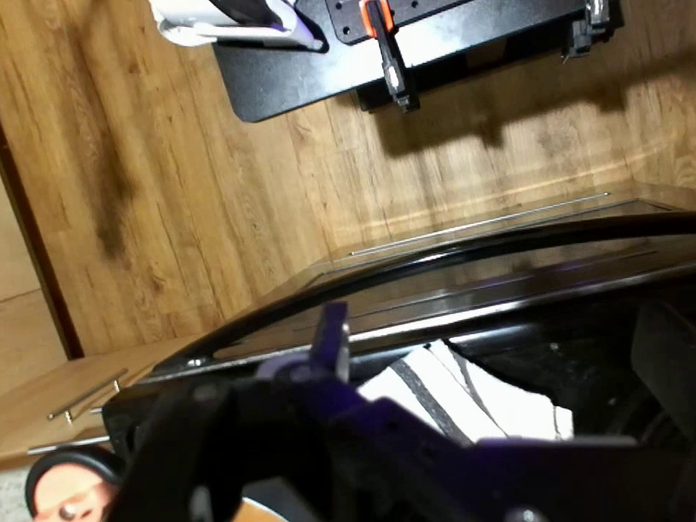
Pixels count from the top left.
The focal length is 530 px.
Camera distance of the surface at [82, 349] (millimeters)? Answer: 1664 millimeters
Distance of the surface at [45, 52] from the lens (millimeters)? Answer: 1507 millimeters
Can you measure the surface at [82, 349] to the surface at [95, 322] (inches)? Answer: 4.3 inches
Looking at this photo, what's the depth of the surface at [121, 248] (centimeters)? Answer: 156.5 centimeters
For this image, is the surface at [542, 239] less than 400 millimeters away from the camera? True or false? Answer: false
